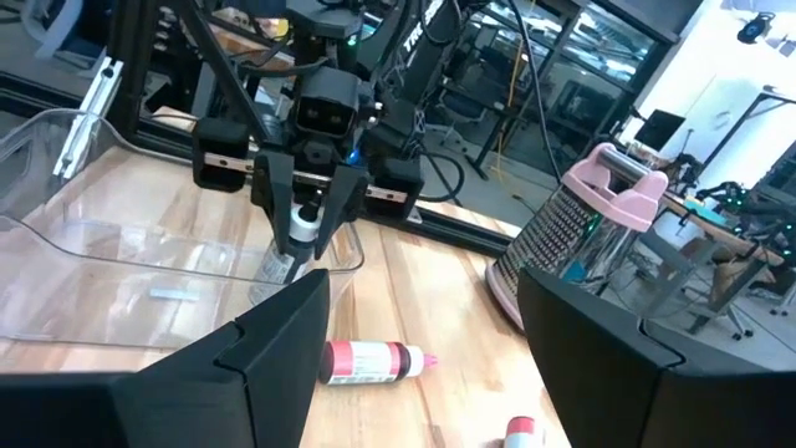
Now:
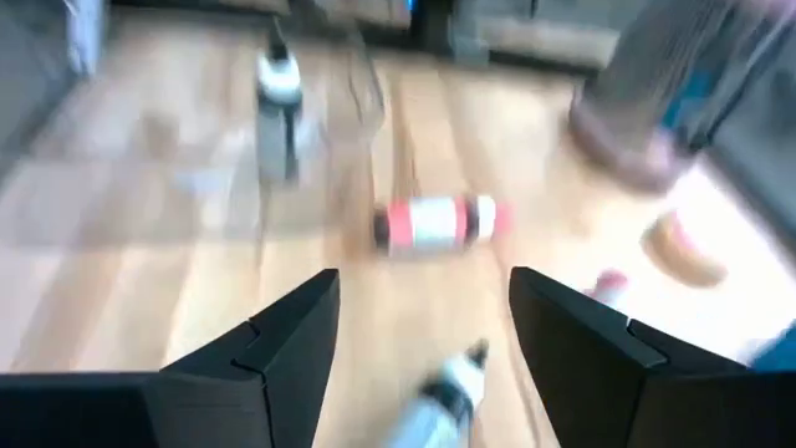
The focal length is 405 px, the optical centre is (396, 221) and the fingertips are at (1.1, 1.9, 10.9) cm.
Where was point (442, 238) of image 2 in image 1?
[377, 373]
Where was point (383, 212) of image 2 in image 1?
[328, 343]
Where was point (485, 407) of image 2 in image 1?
out of view
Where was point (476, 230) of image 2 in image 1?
[407, 370]
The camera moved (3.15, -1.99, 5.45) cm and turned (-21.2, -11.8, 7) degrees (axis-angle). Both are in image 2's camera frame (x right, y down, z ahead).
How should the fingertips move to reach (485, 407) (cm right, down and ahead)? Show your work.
Same point in image 1: out of view, so can't triangulate
Depth ≈ 25.3 cm
Right of the camera = (x - centre x) · depth / focal length = (485 - 396) · 25.3 / 405 = 5.6 cm
Down from the camera = (y - centre y) · depth / focal length = (407 - 221) · 25.3 / 405 = 11.6 cm
Offset = (right, down, depth) - fingertips = (5.6, 11.6, 25.3) - (1.1, 1.9, 10.9) = (4.5, 9.7, 14.4) cm
Between the fingers? no
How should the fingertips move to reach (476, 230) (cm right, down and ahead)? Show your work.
Same point in image 1: (407, 370)
Lens distortion: small
Corrected for the turn = (407, 370) rotated by (21.2, 11.8, -7) degrees = (498, 208)
Disparity in x = 498 - 476 = 22 px
Pixels from centre = 498 - 396 = 102 px
Depth = (focal length · move right - pixels from centre · move ahead) / disparity = (405 · 3.15 - 102 · 5.45) / 22 = (1275.75 - 555.9) / 22 = 719.85 / 22 = 32.7 cm
Right of the camera = (x - centre x) · depth / focal length = (476 - 396) · 32.7 / 405 = 6.5 cm
Down from the camera = (y - centre y) · depth / focal length = (230 - 221) · 32.7 / 405 = 0.7 cm
Offset = (right, down, depth) - fingertips = (6.5, 0.7, 32.7) - (1.1, 1.9, 10.9) = (5.4, -1.2, 21.8) cm
Between the fingers? no
